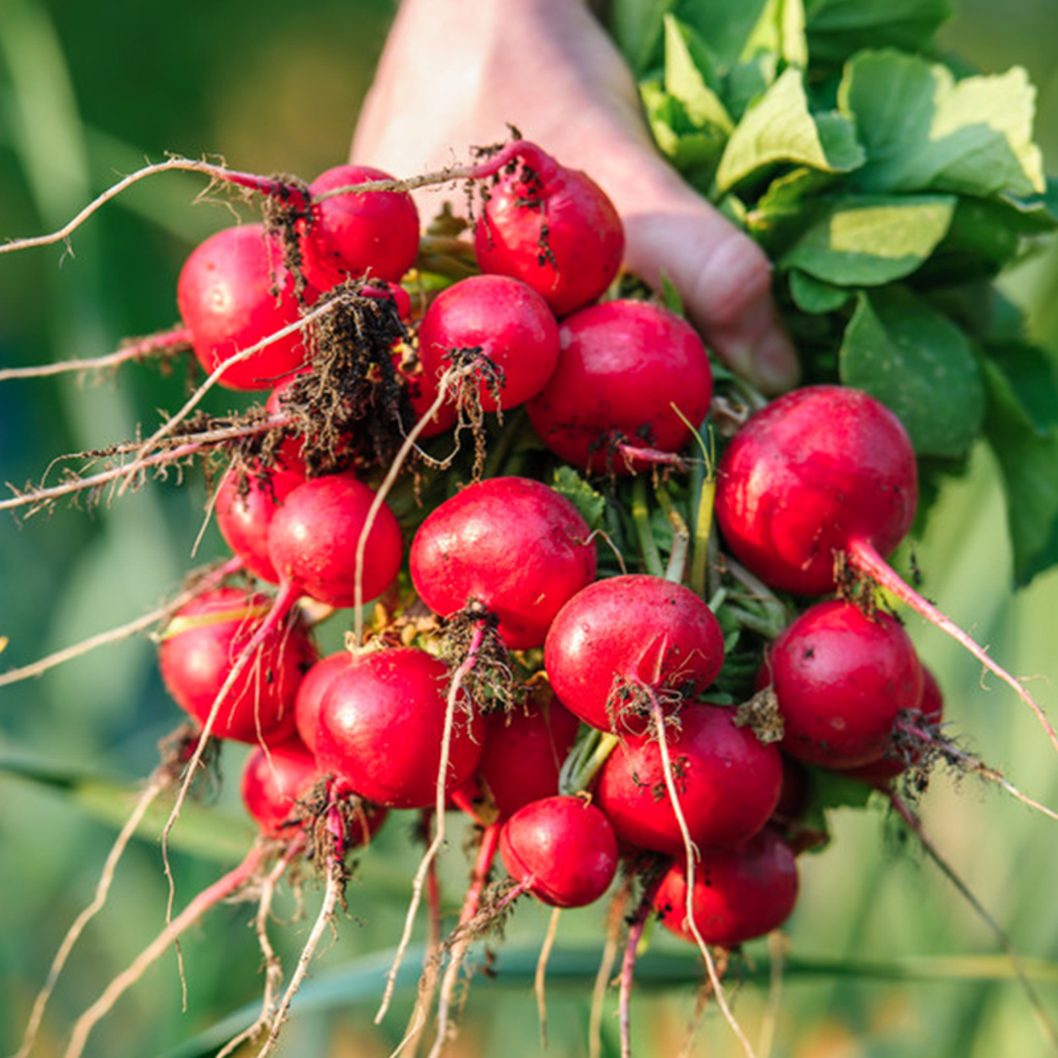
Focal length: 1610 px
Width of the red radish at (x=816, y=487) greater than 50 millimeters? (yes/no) no
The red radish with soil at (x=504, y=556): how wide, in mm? 34 millimeters
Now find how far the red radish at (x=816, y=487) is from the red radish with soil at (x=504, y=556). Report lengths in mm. 67 millimeters
